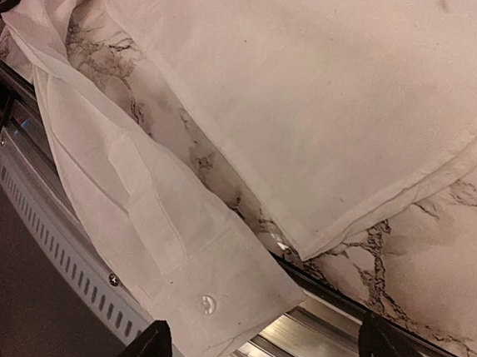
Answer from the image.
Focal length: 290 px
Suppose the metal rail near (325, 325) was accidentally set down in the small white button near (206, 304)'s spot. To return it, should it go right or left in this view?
right

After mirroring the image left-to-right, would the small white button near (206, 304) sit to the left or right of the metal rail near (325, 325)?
right

